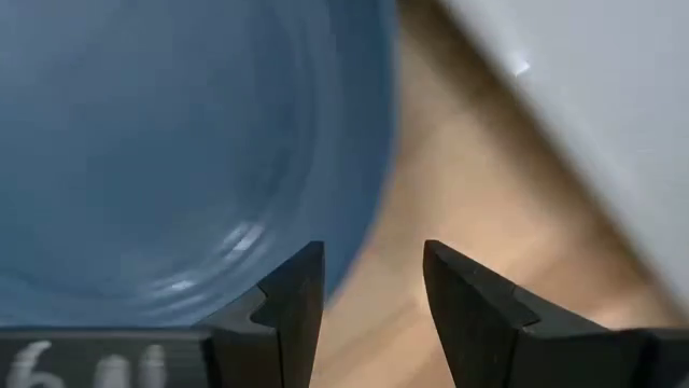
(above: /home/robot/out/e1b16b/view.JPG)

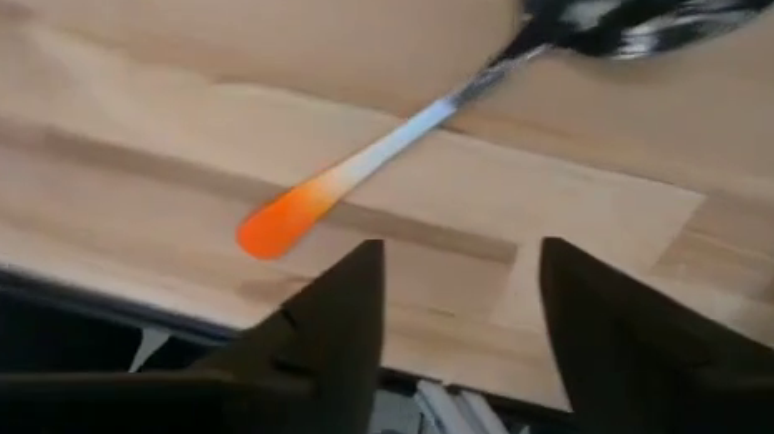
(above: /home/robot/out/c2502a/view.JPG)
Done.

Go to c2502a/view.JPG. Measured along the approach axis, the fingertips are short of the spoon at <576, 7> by 0.025 metres.
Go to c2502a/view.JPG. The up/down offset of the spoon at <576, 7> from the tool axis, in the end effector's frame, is 0.047 metres up.
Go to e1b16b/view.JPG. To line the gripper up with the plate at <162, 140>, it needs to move 0.085 metres left.
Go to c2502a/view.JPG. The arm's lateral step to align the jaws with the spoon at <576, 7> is 0.024 metres right.
